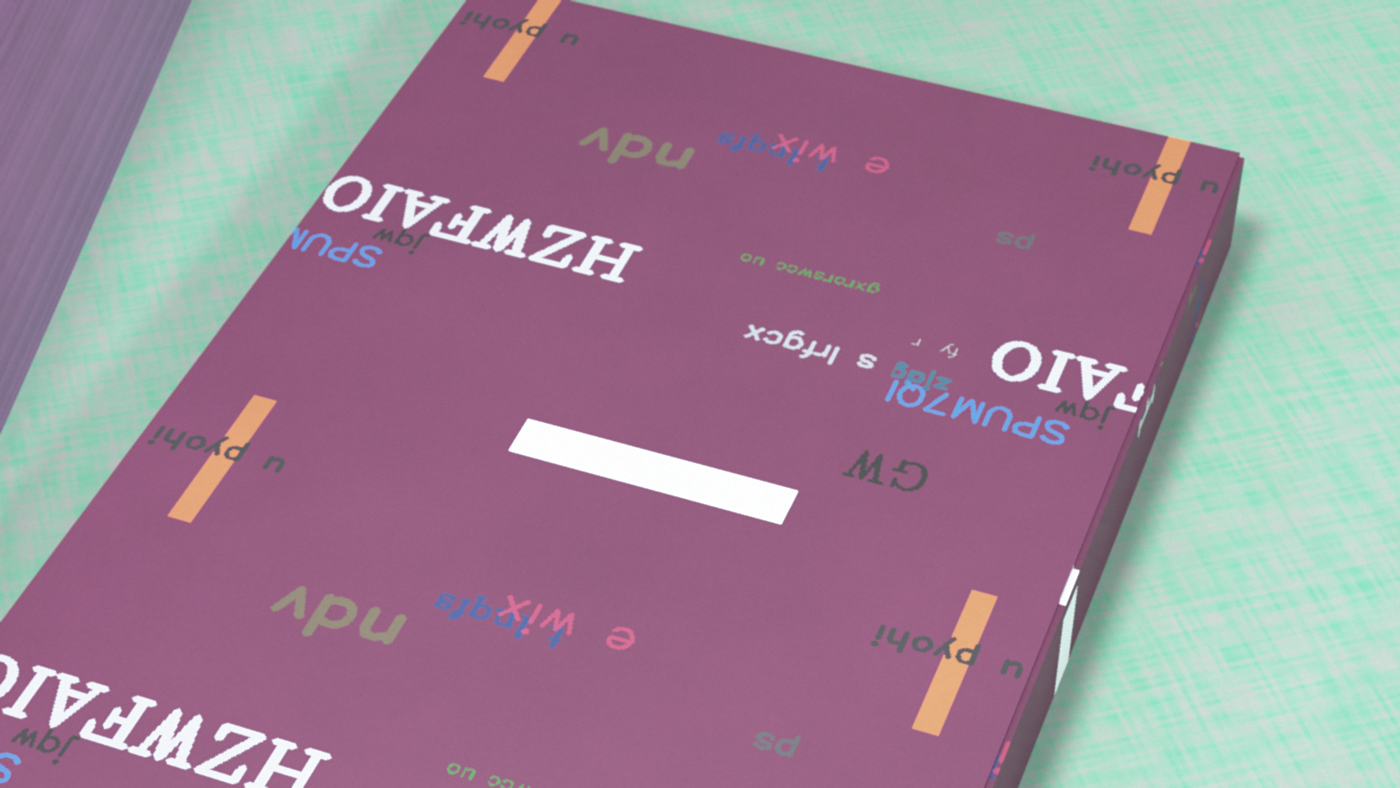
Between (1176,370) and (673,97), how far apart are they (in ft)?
0.357

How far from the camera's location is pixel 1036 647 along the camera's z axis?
47.4 cm

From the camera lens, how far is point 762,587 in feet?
1.585

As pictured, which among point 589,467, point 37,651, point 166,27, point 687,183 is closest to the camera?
point 37,651

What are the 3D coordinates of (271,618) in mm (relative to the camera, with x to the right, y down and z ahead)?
(-67, 35, 478)

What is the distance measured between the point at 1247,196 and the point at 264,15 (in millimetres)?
205

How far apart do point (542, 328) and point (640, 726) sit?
9.3cm

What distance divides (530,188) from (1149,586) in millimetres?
135

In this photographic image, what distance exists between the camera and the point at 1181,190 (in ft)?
1.827

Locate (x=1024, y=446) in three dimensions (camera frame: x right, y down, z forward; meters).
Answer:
(0.054, 0.009, 0.507)

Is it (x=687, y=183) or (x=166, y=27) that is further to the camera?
(x=166, y=27)

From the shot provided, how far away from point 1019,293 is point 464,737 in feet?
0.452

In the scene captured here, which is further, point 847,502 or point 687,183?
point 687,183

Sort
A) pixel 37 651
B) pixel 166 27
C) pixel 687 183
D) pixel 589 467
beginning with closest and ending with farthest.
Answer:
pixel 37 651, pixel 589 467, pixel 687 183, pixel 166 27

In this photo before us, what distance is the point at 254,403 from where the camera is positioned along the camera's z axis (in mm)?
514

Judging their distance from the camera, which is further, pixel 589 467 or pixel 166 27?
pixel 166 27

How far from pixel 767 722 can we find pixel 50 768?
0.108 metres

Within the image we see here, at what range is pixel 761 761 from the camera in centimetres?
45.7

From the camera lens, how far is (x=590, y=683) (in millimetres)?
468

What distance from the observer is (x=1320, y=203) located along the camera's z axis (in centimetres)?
59.0

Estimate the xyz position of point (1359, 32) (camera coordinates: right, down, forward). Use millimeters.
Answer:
(136, -75, 631)

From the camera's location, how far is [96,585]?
48.3 cm

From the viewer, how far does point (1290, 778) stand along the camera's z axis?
1.587 feet
